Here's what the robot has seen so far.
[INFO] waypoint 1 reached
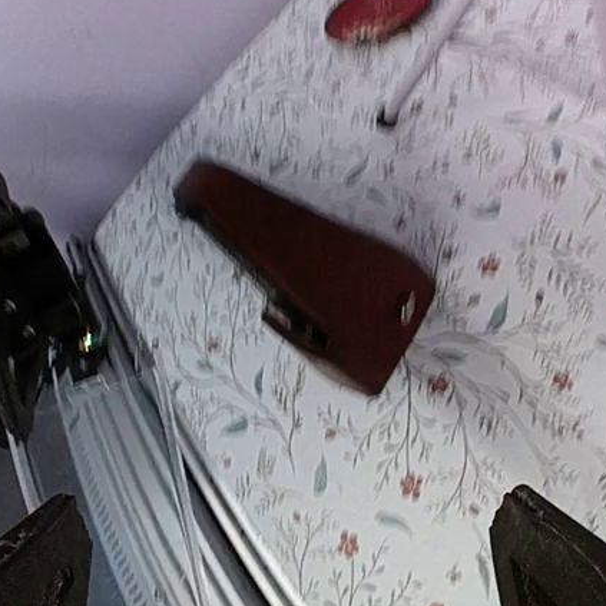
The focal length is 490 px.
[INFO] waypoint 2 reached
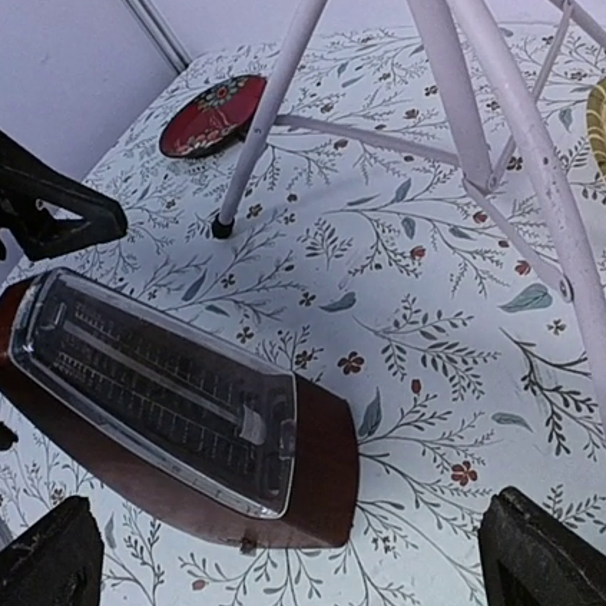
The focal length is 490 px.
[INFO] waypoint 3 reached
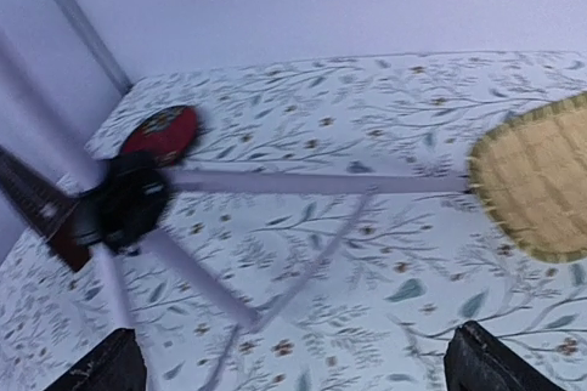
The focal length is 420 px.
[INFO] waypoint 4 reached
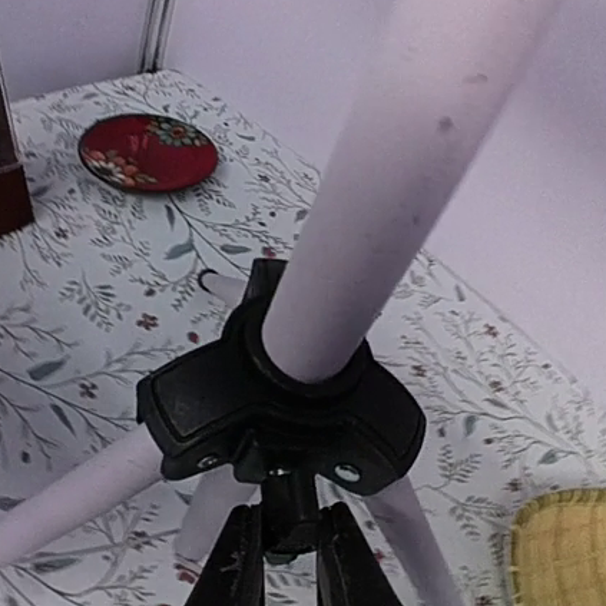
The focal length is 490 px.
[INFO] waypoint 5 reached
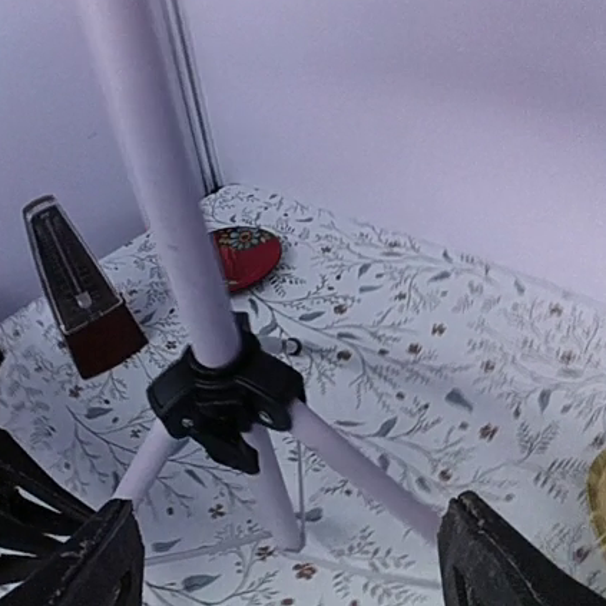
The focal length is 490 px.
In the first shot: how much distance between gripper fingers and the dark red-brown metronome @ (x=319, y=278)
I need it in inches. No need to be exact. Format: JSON {"result_in": 8}
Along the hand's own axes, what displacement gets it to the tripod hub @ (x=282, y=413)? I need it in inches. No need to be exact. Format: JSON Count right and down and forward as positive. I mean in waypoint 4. {"right_in": 0, "down_in": -1, "forward_in": 0}
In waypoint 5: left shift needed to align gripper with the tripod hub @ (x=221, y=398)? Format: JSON {"result": true}
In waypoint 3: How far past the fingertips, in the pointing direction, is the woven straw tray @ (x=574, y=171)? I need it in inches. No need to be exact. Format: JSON {"result_in": 9}
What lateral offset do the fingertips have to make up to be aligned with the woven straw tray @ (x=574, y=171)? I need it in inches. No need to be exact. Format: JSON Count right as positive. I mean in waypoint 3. {"right_in": 11}
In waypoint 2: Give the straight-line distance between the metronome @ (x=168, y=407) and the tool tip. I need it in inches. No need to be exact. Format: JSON {"result_in": 4}
